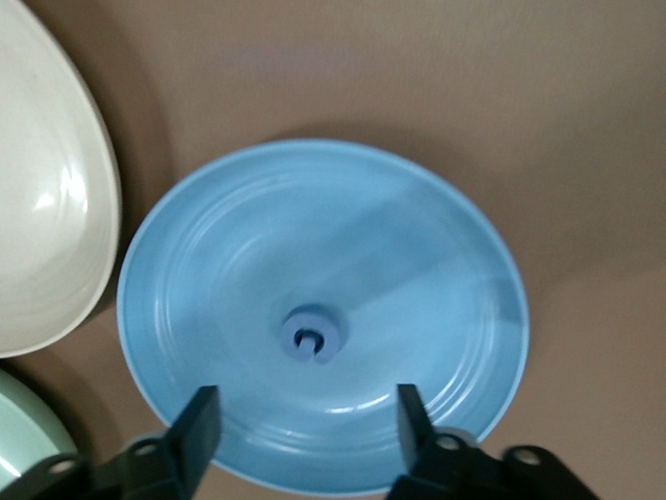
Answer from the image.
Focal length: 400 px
camera depth of the blue letter near column 310, row 334 = 21cm.
range to the blue plate near column 416, row 259 = 19cm.
the point at column 643, row 38 depth from viewpoint = 16cm.
Euclidean distance the blue plate near column 416, row 259 to the blue letter near column 310, row 334 = 7cm.
depth at the point at column 168, row 177 = 20cm.
the point at column 548, row 108 observed depth = 17cm.
